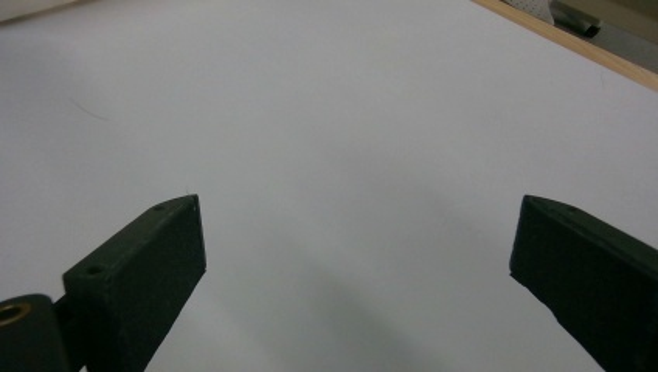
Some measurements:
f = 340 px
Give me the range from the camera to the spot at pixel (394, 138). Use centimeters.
21.4 centimeters
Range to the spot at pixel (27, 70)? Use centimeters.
20.4 centimeters
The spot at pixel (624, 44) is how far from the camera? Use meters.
1.443 meters
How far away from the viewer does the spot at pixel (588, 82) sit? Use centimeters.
28.8 centimeters
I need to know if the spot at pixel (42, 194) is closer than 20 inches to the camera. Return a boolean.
true
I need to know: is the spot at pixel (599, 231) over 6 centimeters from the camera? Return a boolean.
true
